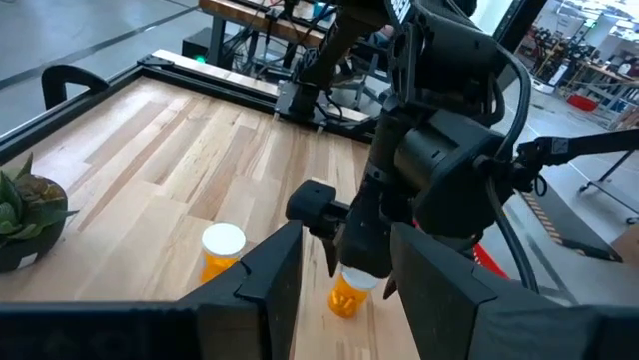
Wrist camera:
**For the round white cap seen at <223, 235> to come early in a sideways sweep across the picture, which side should the sweep start on, left or right?**
left

**If some code reports x(the orange bottle seen at <355, 283>) < x(the round white cap seen at <223, 235>) for this photo, which way across the image, left or right, does its x-axis run?**
left

